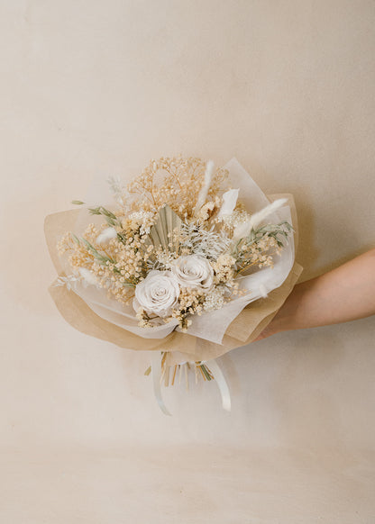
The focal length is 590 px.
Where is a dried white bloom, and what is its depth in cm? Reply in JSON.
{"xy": [205, 186], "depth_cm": 73.6}
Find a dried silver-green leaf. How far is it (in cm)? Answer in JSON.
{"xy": [165, 229], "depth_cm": 73.3}
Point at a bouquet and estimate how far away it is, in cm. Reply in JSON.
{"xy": [178, 264], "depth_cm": 69.9}
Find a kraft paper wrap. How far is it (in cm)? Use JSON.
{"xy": [174, 339], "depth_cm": 72.7}
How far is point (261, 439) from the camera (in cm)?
86.3
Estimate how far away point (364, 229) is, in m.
0.835
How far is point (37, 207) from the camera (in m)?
0.885
